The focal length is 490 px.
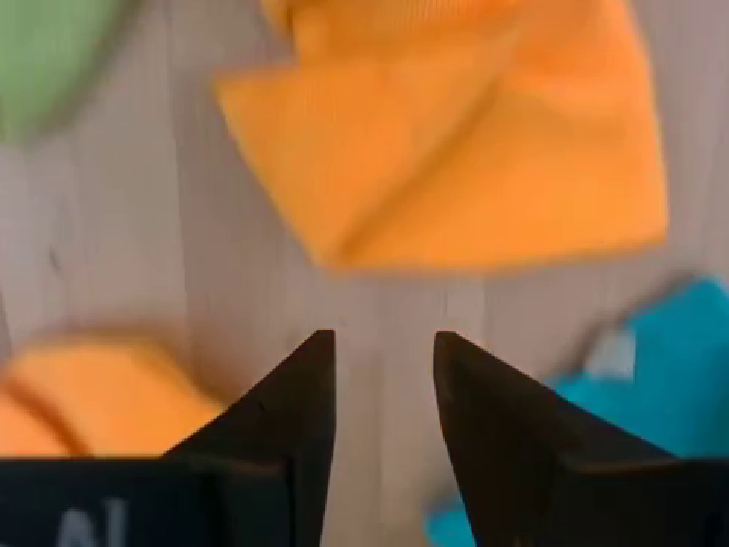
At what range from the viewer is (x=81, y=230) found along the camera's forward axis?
22.6 cm

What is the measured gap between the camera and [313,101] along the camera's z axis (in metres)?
0.186

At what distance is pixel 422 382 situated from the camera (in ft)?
0.786

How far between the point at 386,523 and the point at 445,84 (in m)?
0.217

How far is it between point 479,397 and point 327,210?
12.9 cm

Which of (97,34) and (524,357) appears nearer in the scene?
(97,34)

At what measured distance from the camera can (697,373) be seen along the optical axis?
0.224 metres

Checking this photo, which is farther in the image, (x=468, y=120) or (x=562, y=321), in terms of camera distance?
(x=562, y=321)

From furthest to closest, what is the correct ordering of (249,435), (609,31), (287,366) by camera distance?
1. (609,31)
2. (287,366)
3. (249,435)

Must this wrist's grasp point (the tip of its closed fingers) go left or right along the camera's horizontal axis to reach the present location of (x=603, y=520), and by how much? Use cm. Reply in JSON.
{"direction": "right", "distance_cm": 1.7}

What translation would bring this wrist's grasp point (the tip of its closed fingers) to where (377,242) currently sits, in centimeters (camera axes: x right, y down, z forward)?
(-0.2, -3.2, 9.9)

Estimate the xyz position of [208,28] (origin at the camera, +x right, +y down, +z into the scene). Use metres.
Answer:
(-0.065, -0.102, 0.202)

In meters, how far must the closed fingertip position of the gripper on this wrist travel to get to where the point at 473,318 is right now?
0.129

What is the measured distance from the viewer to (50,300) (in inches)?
9.24

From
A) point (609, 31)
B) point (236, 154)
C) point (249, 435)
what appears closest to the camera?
point (249, 435)

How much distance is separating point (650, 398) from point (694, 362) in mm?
25

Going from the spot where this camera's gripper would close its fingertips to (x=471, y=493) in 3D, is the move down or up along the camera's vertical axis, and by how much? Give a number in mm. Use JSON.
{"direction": "down", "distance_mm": 20}

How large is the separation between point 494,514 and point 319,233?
141 millimetres

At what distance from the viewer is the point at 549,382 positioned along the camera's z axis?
23.7cm

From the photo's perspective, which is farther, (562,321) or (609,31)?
(562,321)

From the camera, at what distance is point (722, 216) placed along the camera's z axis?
0.216 m

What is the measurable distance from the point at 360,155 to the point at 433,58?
4.3 cm

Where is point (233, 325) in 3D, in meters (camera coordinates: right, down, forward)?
(-0.063, 0.025, 0.235)

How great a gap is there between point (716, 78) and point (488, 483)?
0.676 ft

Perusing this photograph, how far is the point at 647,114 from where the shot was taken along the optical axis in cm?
19.0

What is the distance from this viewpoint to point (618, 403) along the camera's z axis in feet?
0.745

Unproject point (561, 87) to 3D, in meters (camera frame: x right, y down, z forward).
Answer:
(0.074, -0.070, 0.188)
